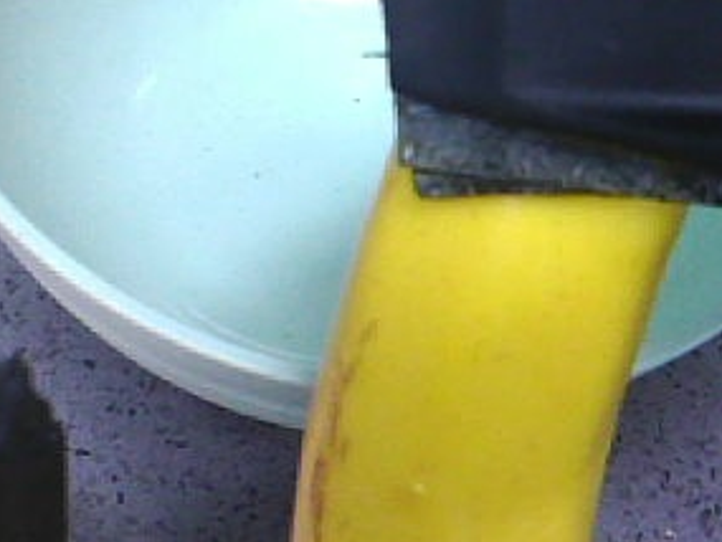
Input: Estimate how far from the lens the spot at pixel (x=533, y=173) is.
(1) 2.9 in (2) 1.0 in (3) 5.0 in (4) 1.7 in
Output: (3) 5.0 in
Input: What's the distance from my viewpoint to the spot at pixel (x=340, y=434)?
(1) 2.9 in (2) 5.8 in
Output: (2) 5.8 in
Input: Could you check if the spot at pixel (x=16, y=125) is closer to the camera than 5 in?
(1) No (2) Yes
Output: (1) No
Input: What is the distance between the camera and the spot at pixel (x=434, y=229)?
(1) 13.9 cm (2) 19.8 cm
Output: (1) 13.9 cm
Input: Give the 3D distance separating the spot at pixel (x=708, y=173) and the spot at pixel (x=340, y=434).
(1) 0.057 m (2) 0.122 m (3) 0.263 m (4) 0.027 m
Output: (1) 0.057 m
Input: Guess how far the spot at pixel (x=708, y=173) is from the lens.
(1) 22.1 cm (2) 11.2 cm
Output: (2) 11.2 cm
